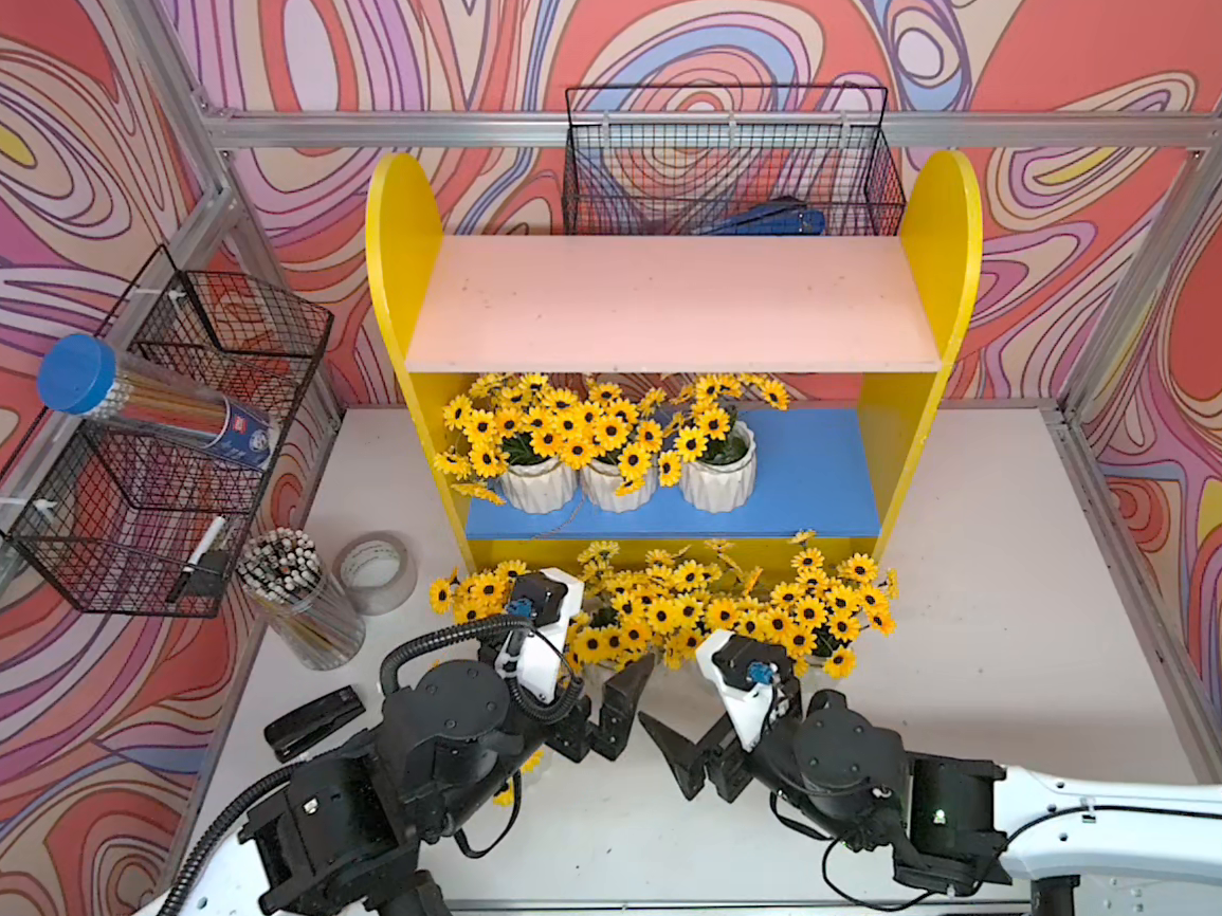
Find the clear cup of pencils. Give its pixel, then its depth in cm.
(280, 570), 81.5 cm
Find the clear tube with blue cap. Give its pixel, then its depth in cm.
(247, 433), 77.0 cm
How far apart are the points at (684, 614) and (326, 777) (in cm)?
41.1
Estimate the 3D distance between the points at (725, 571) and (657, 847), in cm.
30.1
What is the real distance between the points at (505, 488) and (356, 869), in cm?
49.6
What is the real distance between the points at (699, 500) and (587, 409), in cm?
18.3
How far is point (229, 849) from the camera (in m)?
0.468
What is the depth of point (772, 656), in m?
0.664
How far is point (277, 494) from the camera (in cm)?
110.3
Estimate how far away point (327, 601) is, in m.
0.877
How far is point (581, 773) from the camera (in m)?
0.858
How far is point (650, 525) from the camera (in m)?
0.919
